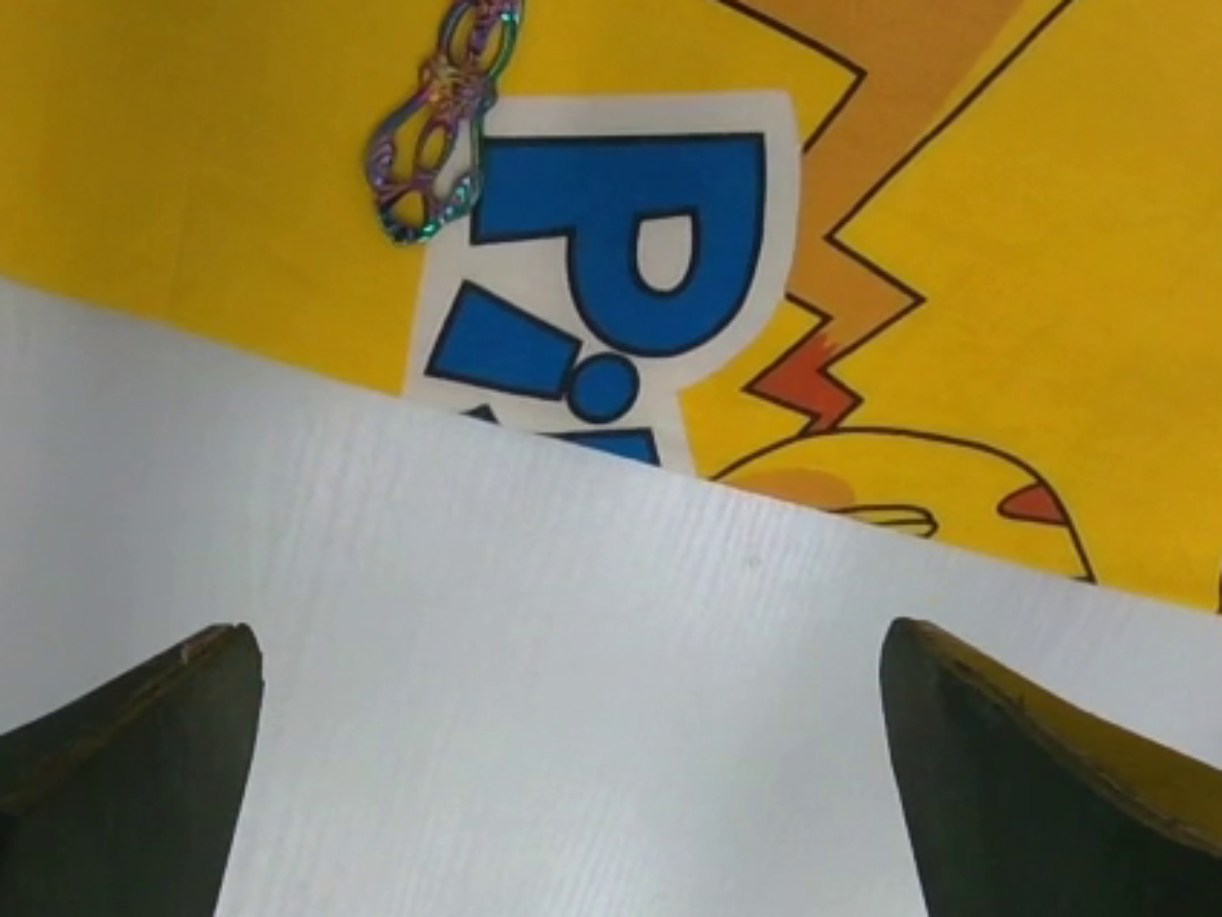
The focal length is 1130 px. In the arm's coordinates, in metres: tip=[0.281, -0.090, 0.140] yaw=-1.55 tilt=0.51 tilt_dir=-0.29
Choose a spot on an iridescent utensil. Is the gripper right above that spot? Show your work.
Iridescent utensil: at (462, 87)
Going straight down, the gripper lands at: (483, 390)
Offset right in the picture ≈ -0.003 m
Offset up in the picture ≈ 0.067 m
Picture right, in the arm's axes = (cos(yaw), sin(yaw)) = (cos(-1.55), sin(-1.55)) = (0.021, -1.000)
Picture up, in the arm's axes = (-sin(yaw), cos(yaw)) = (1.000, 0.021)
Move = offset right × picture right + offset up × picture up = -0.003 × (0.021, -1.000) + 0.067 × (1.000, 0.021) = (0.067, 0.004) m
Target = tip + move = (0.281, -0.090) + (0.067, 0.004) = (0.348, -0.086) m
Distance to move = √(0.067² + 0.004²) = 0.067 m
Lined up (within 0.02 m)? 0.067 ≥ 0.02, so no
